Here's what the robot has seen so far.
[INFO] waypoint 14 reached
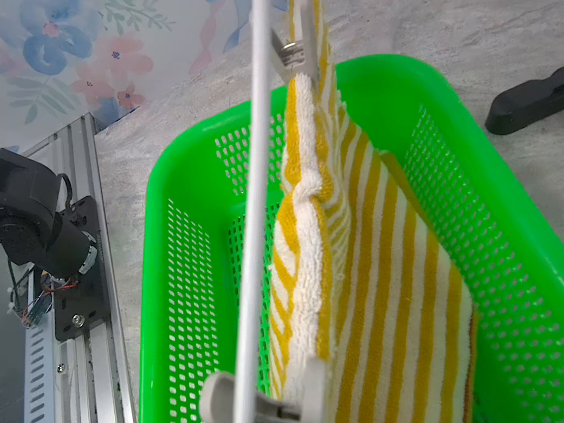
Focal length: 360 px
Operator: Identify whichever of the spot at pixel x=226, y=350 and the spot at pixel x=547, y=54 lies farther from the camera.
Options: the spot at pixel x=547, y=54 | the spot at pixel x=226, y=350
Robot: the spot at pixel x=547, y=54
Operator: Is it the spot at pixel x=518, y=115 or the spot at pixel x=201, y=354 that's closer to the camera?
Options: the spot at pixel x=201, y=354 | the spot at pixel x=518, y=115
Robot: the spot at pixel x=201, y=354
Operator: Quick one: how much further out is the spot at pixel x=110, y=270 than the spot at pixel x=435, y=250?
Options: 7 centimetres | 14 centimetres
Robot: 14 centimetres
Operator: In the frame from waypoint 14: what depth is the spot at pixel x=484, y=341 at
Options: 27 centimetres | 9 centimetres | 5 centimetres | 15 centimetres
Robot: 27 centimetres
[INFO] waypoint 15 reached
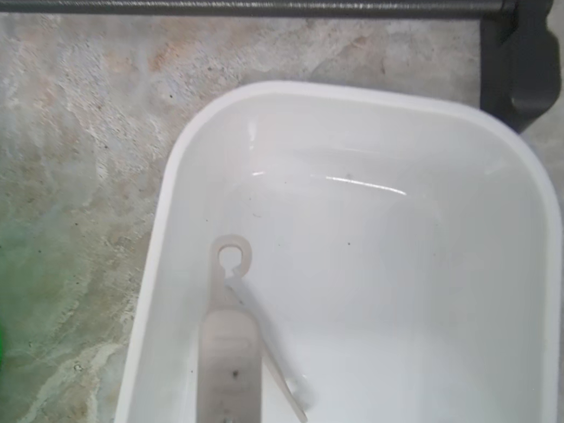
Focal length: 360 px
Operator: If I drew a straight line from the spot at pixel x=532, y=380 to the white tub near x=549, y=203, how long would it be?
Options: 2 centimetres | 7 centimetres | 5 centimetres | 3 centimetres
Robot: 7 centimetres
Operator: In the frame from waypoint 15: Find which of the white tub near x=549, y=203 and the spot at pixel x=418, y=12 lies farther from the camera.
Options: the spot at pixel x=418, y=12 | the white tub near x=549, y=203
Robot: the spot at pixel x=418, y=12
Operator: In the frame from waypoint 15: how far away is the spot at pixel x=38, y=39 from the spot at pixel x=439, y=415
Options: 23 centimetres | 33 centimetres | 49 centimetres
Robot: 33 centimetres
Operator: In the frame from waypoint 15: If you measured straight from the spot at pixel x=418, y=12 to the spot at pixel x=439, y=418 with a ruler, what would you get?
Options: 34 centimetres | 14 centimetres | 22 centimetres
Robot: 22 centimetres
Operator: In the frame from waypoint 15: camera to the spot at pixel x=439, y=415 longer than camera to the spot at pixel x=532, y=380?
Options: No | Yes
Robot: Yes
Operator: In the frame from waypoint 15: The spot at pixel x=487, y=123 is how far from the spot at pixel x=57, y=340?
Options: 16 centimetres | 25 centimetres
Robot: 25 centimetres
